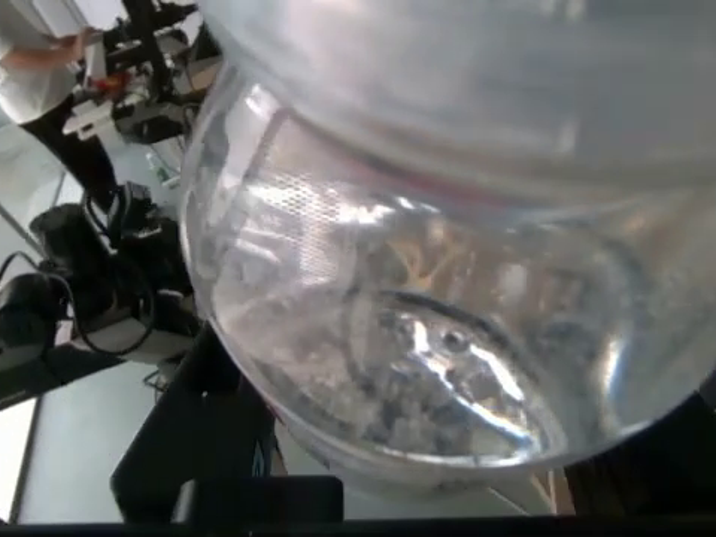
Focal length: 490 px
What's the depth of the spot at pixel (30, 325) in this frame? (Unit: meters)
0.553

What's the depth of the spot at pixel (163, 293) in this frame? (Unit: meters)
0.593

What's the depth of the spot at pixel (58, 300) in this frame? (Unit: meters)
0.566

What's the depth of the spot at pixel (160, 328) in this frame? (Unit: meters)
0.603

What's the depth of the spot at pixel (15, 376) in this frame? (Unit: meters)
0.584

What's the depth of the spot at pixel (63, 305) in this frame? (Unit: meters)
0.571

